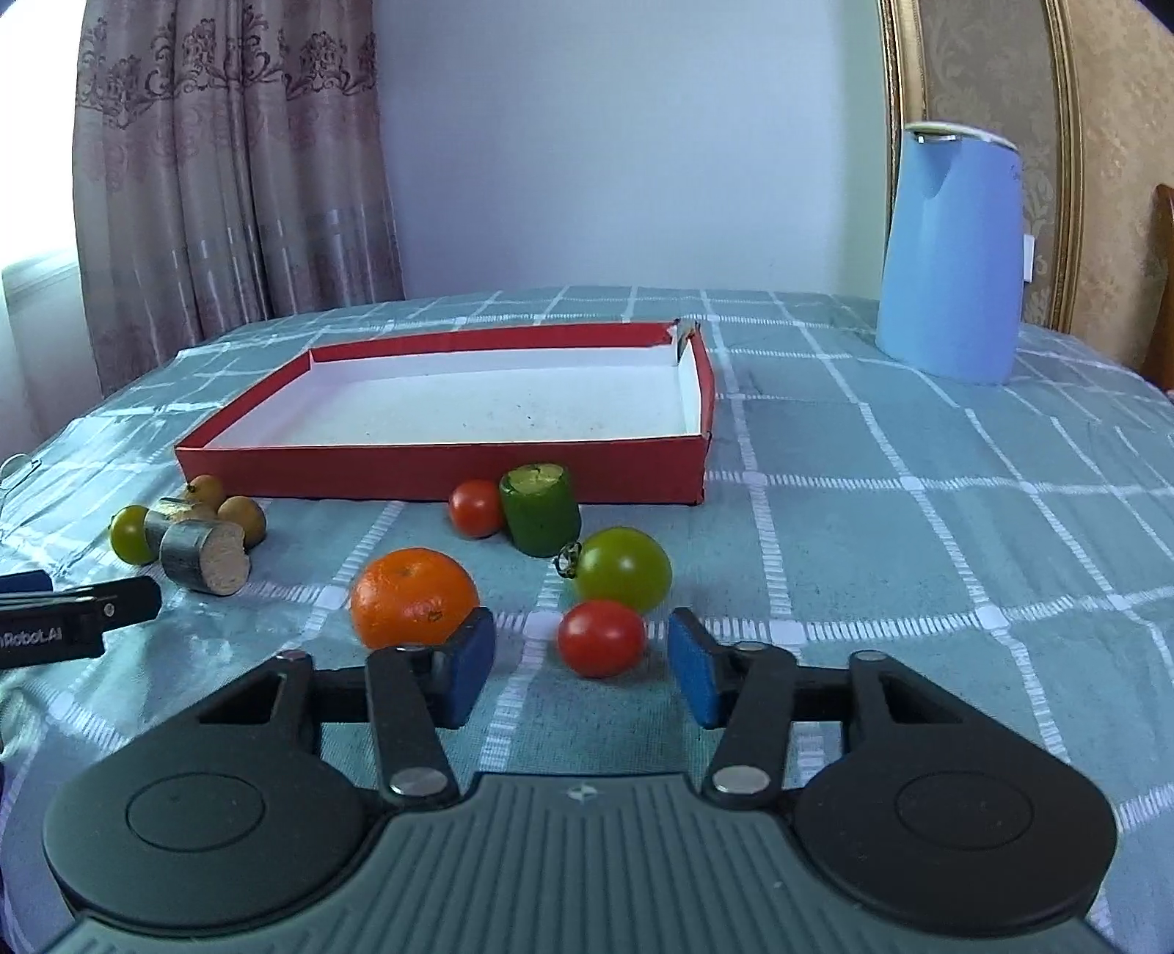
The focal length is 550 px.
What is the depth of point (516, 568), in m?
0.22
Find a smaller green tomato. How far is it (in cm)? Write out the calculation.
Location: (621, 564)
Opposite edges: (569, 554), (671, 579)
Apparent size = sqrt((671 - 569)^2 + (579 - 554)^2) = 105 px
Physical size ≈ 3.7 cm
Distance from the camera = focal length * physical size / apparent size = 550 * 3.7 / 105 = 19.4 cm
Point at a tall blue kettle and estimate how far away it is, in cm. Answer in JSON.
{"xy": [952, 286], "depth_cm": 36.8}
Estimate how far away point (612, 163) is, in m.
1.04
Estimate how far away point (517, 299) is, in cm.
66.2
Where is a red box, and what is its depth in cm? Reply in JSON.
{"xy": [409, 415], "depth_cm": 35.9}
